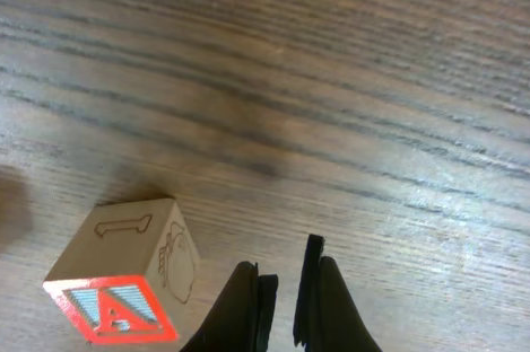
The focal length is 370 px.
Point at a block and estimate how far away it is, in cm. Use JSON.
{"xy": [121, 278], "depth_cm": 9.5}
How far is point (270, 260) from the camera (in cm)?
13.0
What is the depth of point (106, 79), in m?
0.097
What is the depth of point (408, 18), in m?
0.083
